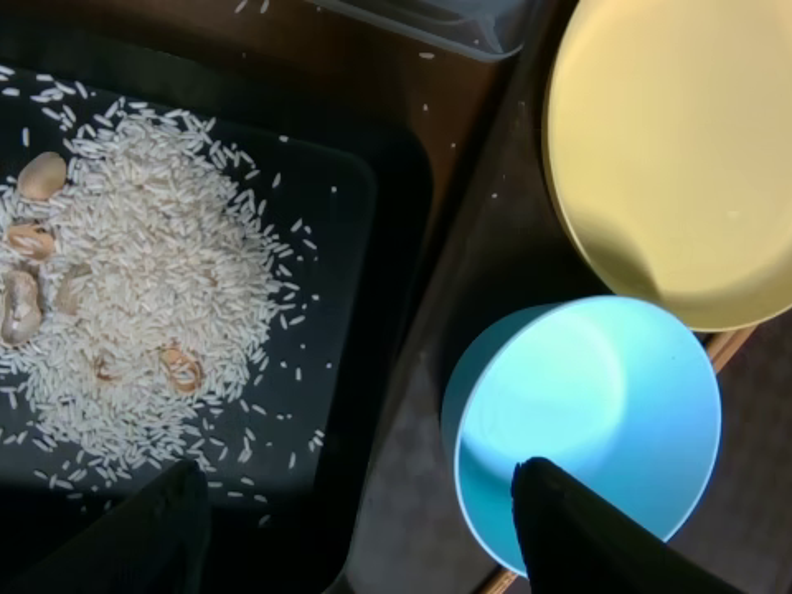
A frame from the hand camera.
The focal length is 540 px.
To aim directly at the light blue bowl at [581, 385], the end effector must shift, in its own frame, down.
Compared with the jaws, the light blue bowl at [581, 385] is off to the right.
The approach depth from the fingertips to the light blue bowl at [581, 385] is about 142 mm.
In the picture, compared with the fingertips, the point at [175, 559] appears lower.
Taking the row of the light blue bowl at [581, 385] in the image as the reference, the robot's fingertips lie below it.
